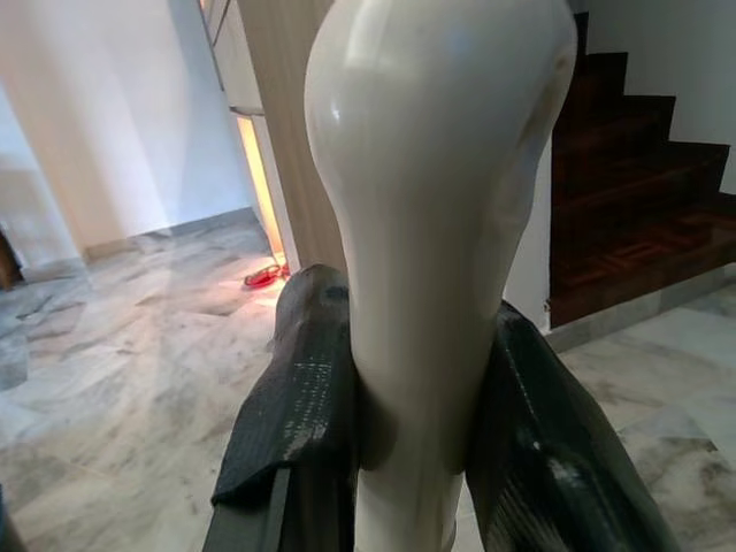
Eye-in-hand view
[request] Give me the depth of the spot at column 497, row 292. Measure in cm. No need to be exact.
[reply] I'd say 6cm.
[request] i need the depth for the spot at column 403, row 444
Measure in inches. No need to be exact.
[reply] It's about 3in away.
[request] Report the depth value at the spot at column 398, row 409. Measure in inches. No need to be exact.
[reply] Looks like 3in.
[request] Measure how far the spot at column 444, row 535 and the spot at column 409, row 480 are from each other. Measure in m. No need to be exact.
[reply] About 0.03m.
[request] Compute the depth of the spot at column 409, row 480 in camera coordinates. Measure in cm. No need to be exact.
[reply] The depth is 8cm.
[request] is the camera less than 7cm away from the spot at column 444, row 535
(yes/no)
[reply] No.
